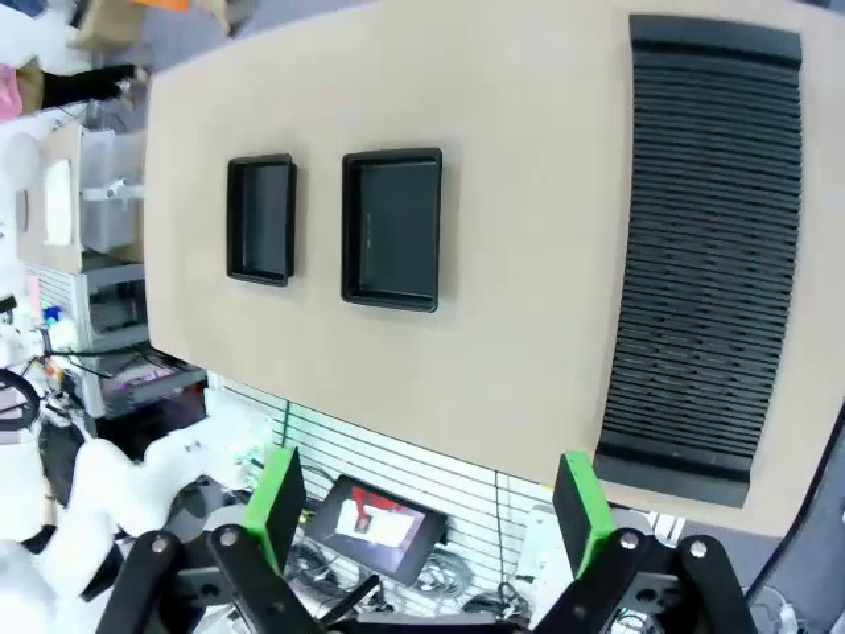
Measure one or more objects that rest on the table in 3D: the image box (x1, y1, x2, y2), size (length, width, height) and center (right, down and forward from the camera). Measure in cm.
black slatted rack: [595, 16, 801, 506], [47.7, 17.9, 4.6], [28.1, -5.5, 39.4] cm
black rectangular tray: [342, 148, 442, 312], [19.0, 13.0, 2.5], [-3.8, -10.9, 57.4] cm

